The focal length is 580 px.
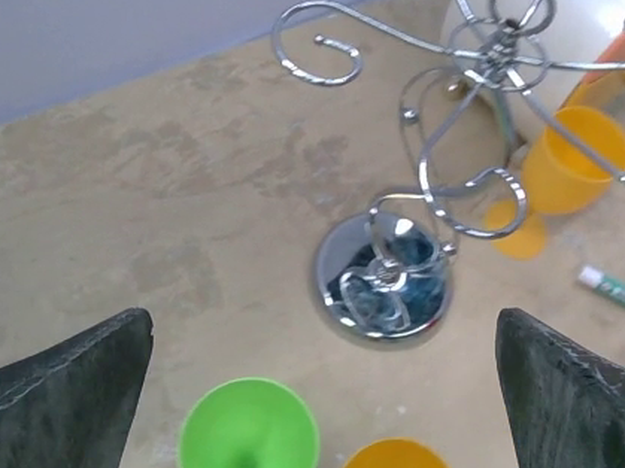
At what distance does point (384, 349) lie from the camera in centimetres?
56.5

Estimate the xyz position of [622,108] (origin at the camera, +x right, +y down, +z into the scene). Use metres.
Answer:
(0.422, -0.171, 0.753)

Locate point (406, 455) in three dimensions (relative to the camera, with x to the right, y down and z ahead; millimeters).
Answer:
(63, 147, 382)

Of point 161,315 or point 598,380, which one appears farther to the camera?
point 161,315

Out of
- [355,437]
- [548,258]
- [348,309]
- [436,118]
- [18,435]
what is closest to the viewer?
[18,435]

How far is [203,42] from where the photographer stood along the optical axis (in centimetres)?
71.3

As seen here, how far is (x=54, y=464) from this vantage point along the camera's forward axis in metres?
0.10

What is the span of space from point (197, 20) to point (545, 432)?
669mm

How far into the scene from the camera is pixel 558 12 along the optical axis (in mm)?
516

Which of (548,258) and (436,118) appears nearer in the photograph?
(548,258)

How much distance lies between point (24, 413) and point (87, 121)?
2.018ft

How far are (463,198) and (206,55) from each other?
35.6cm

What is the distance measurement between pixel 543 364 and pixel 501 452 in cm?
47.4

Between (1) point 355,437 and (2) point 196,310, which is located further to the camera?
(2) point 196,310

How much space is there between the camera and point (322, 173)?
0.65 m

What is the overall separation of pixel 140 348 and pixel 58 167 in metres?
0.54

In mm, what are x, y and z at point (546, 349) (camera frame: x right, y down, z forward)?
(46, 23, 111)

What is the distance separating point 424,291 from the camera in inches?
22.67

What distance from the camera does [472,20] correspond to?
330mm

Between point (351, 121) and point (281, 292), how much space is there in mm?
236

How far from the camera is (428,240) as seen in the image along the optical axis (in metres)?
0.60

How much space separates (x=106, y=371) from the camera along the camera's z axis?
0.12m

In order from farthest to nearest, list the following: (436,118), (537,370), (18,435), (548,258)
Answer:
1. (436,118)
2. (548,258)
3. (537,370)
4. (18,435)
